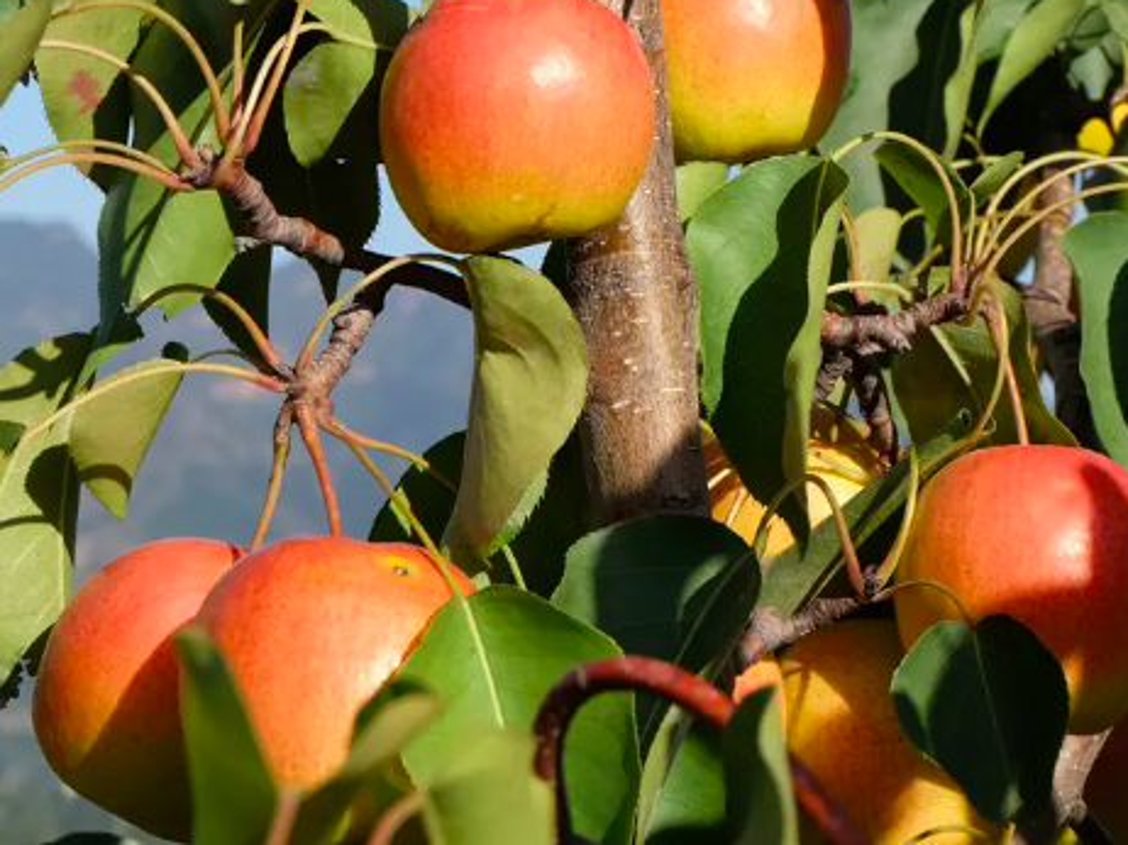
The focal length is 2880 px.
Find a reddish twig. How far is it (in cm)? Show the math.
Location: (894, 323)
Opposite edges: (821, 340), (968, 304)
Apparent span = sqrt((968 - 821)^2 + (340 - 304)^2) = 151 px
Actual span ≈ 4.5 cm
Distance from the camera = focal length * actual span / apparent span = 2880 * 4.5 / 151 = 85.8 cm
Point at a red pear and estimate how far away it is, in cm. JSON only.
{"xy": [516, 113], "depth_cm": 72.9}
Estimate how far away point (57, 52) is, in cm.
80.7
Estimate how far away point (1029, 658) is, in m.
0.74
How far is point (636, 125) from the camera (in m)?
0.75
